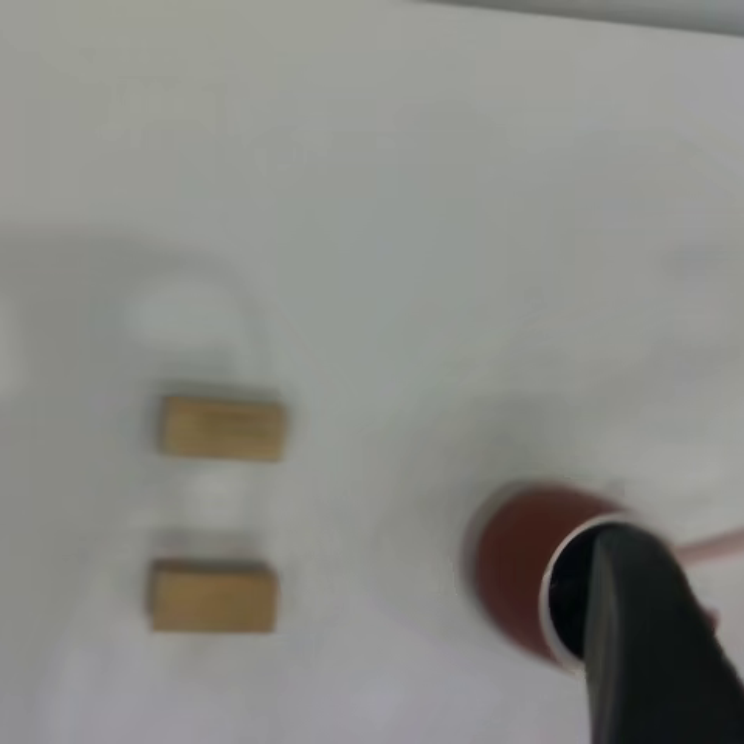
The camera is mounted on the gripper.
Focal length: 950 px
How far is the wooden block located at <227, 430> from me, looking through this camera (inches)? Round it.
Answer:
About 19 in.
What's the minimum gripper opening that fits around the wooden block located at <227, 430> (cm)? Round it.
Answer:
That'd be about 3 cm.
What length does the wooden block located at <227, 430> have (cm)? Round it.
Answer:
Looks like 6 cm.
